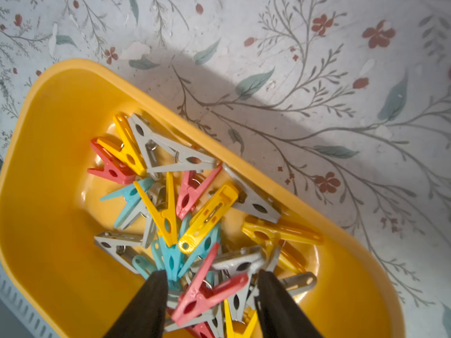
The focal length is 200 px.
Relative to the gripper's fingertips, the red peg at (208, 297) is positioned 0 inches to the left, 2 inches down and 1 inch forward.
